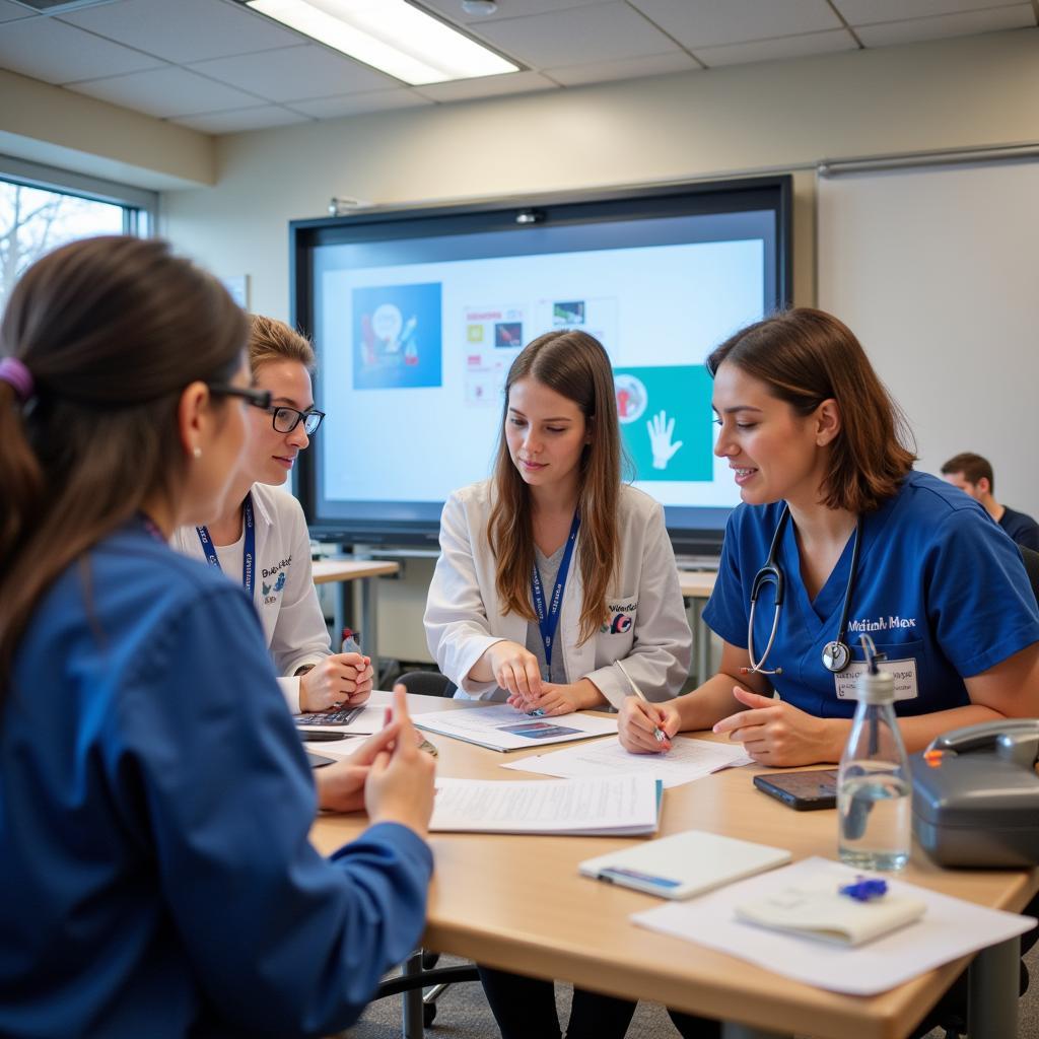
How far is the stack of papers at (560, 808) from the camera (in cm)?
134.9
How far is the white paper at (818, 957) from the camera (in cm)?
94.7
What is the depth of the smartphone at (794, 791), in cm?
140.1
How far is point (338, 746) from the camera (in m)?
1.647
